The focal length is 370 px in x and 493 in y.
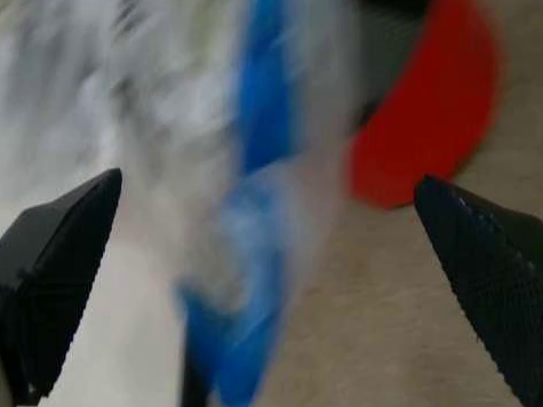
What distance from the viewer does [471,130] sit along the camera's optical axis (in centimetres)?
32.7

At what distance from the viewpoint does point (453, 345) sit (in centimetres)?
33.0

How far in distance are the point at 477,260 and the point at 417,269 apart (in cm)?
27.2

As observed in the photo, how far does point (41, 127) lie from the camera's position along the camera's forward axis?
0.340 meters

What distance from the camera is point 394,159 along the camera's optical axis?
30.1 cm

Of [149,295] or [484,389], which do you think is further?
[149,295]

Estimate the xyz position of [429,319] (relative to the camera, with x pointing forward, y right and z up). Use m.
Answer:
(0.346, 0.138, -0.076)

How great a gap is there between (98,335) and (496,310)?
1.396 feet

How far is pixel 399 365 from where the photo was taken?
0.357 metres

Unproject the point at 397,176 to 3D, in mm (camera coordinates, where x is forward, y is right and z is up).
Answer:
(324, 105, 17)

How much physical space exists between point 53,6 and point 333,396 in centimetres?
42.2

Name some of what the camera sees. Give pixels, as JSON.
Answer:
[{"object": "garbage bag", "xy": [216, 76]}]

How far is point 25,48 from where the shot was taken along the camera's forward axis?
0.343 m

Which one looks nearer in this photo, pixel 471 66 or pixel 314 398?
pixel 471 66

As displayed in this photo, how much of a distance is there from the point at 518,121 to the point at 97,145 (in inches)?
15.03

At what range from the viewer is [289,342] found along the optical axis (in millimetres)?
442

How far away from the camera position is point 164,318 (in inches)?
19.15
